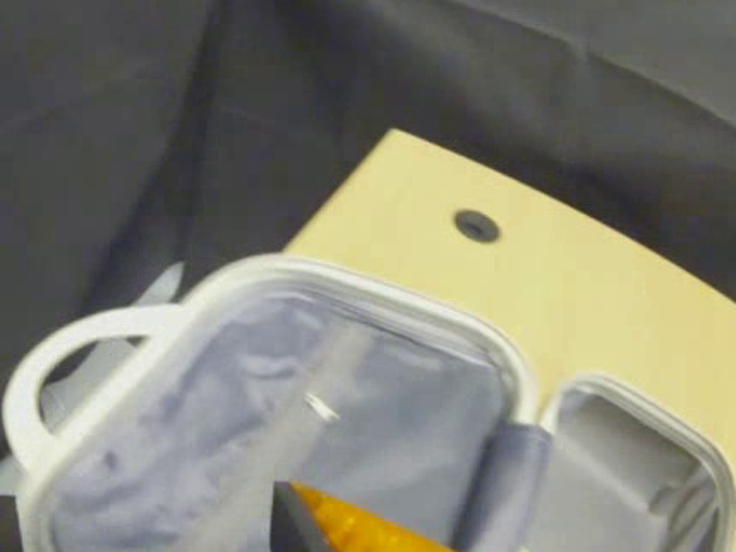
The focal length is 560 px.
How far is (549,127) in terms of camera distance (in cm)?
88.6

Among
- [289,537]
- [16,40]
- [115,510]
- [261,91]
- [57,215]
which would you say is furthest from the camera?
[261,91]

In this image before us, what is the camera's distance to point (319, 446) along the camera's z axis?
33.4cm

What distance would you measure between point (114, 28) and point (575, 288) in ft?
2.551

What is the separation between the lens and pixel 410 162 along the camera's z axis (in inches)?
29.92

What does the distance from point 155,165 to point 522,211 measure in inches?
27.51

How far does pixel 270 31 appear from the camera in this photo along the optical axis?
3.151 ft

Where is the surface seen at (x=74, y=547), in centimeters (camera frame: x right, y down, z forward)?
(-13.8, 16.8, 22.7)

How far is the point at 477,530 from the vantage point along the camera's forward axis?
28.9 centimetres

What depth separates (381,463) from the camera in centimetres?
33.8

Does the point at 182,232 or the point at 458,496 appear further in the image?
the point at 182,232

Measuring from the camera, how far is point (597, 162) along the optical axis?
88.1cm

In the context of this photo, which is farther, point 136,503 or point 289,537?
point 136,503

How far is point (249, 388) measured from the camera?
13.63 inches

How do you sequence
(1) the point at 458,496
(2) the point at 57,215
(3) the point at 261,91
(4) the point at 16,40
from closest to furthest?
(1) the point at 458,496
(4) the point at 16,40
(2) the point at 57,215
(3) the point at 261,91

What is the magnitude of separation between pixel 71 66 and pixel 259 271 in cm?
55.5

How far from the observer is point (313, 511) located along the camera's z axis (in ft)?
0.447

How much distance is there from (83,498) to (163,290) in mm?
1127

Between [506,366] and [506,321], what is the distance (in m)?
0.174

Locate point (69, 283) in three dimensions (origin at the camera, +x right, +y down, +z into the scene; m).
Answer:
(-0.551, 0.018, 0.912)

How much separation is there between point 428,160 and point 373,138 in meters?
0.266

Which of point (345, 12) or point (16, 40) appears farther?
point (345, 12)

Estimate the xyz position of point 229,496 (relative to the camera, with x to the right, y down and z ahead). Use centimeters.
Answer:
(-7.0, 14.5, 28.9)
